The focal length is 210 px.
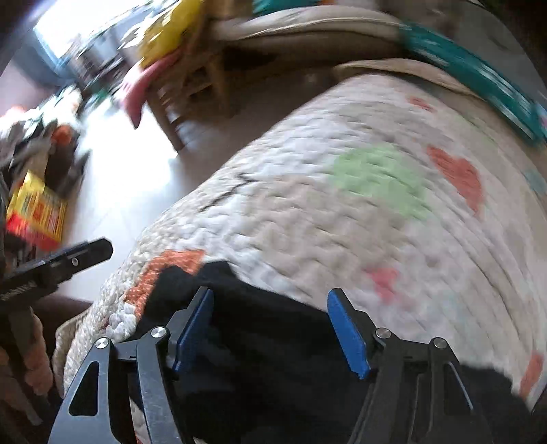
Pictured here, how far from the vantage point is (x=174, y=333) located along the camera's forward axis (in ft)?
0.237

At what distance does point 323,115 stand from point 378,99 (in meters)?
0.094

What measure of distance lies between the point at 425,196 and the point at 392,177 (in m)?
0.040

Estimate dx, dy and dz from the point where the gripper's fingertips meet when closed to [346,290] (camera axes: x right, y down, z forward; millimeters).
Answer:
(56, 5, 15)

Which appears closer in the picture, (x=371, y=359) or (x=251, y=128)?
(x=371, y=359)

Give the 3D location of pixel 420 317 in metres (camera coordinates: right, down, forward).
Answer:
(0.124, 0.068, 0.131)

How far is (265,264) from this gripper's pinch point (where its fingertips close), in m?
0.035

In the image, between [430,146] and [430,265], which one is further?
[430,146]

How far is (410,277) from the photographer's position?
0.466ft

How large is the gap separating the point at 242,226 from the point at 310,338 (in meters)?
0.106

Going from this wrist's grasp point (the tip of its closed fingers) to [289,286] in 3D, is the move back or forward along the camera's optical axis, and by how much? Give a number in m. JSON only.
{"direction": "forward", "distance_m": 0.022}

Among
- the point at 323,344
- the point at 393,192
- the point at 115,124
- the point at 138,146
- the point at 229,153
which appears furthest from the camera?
the point at 115,124

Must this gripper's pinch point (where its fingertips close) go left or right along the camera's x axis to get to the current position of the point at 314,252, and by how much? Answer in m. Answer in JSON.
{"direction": "right", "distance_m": 0.032}

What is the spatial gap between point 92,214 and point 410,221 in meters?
1.061

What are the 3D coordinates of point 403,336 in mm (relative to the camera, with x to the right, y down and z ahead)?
(106, 81, 128)

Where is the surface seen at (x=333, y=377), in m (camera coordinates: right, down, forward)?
(0.040, 0.091, 0.107)

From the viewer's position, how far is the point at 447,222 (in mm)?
149

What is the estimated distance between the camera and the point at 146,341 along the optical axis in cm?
6.2

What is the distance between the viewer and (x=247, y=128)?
27.89 inches

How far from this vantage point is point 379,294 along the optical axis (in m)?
0.141

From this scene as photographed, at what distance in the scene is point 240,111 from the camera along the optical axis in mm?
758

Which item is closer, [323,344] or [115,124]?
[323,344]

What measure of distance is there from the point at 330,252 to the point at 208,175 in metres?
0.585

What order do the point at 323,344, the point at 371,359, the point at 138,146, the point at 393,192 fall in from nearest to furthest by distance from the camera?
1. the point at 371,359
2. the point at 323,344
3. the point at 393,192
4. the point at 138,146

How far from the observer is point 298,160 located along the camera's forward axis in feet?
0.643

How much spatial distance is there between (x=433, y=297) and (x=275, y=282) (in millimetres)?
139

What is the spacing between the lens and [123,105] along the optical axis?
475 millimetres
